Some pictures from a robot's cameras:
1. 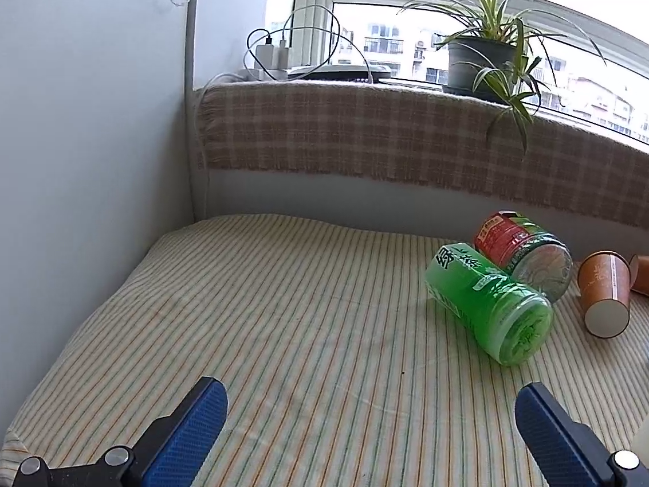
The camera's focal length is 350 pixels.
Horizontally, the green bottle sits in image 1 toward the right.
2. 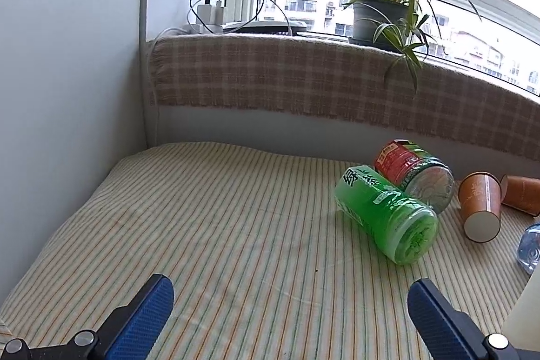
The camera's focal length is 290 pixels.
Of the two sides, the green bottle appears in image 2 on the right.
